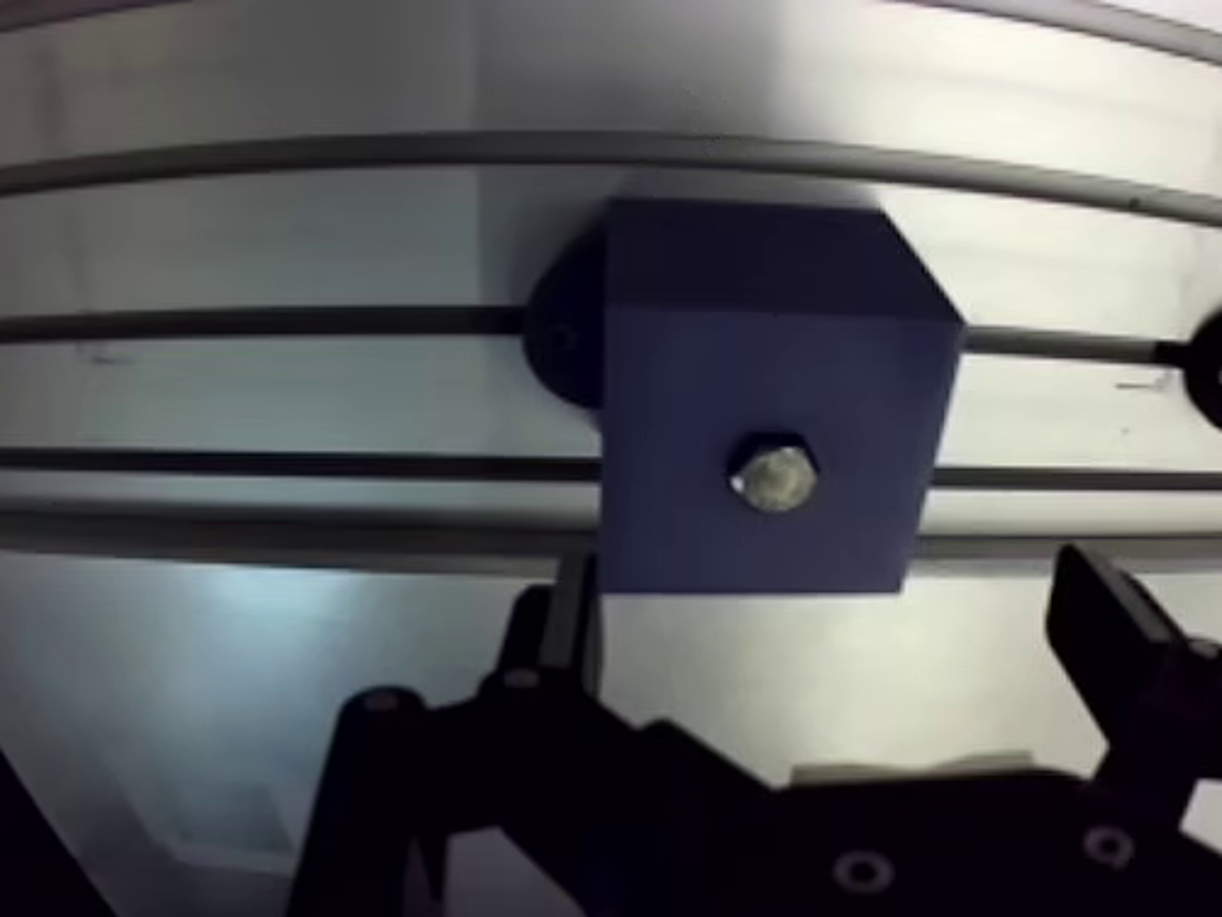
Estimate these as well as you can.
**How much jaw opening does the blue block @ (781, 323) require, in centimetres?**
7.3 cm

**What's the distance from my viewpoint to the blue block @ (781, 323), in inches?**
7.2 in

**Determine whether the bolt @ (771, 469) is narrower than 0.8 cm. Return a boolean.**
false

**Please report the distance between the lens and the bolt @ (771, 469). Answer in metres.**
0.198 m

